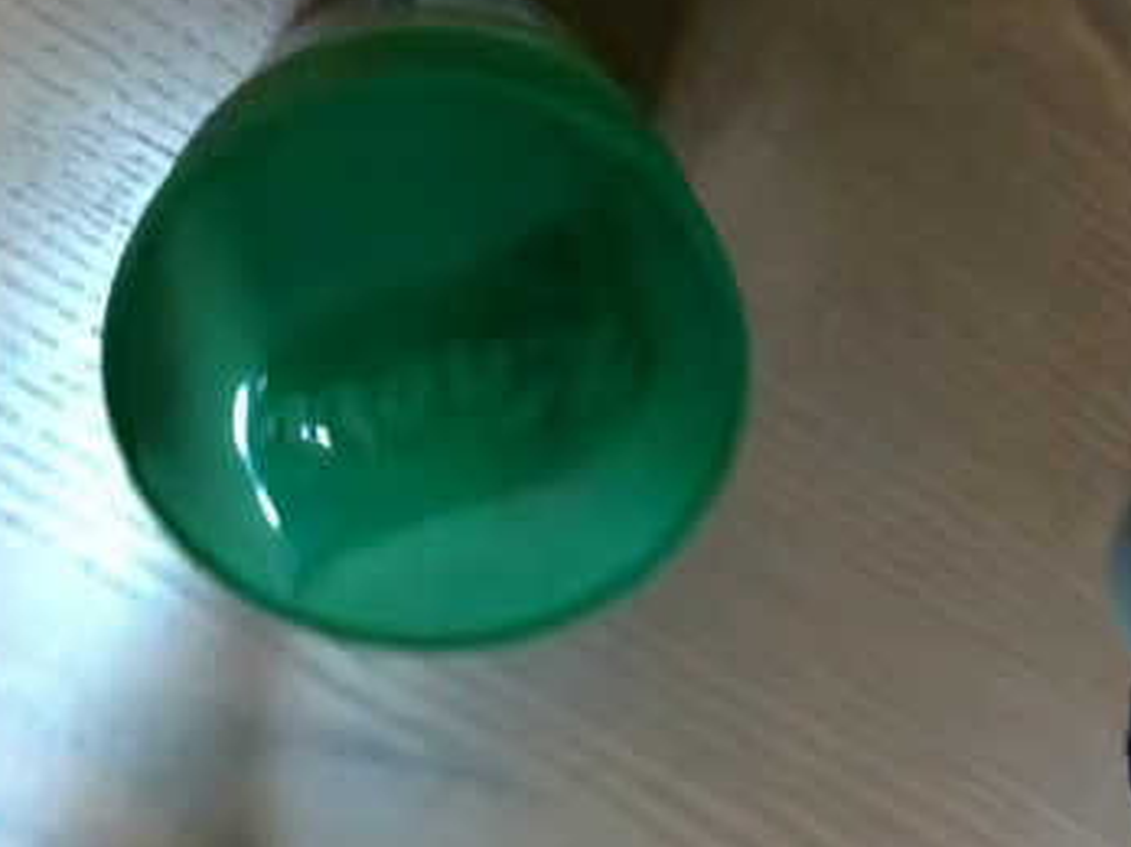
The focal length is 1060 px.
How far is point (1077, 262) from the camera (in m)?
0.19
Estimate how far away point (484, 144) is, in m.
0.10
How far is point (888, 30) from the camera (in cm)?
17.8
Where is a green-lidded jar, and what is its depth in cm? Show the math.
Pixel: (428, 346)
Endpoints: (205, 566), (643, 129)
Span in pixels = √((643 - 205)² + (566 - 129)²) = 619 px
Physical span ≈ 6.5 cm
Distance from the camera = focal length × physical span / span in pixels = 1060 × 6.5 / 619 = 11.1 cm
